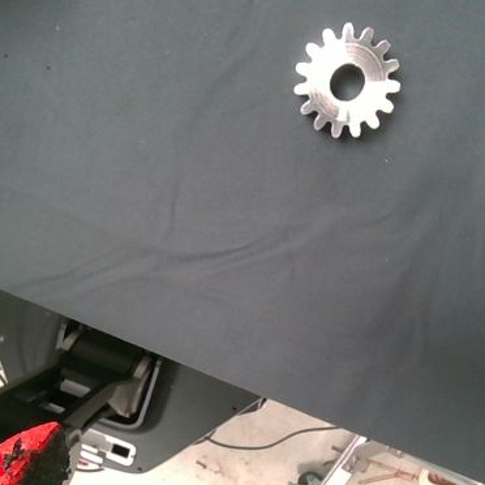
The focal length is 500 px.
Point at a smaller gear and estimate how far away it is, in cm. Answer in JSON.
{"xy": [355, 51], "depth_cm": 24.5}
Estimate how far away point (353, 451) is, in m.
1.27
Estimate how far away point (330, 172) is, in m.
0.28
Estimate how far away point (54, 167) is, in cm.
30.0
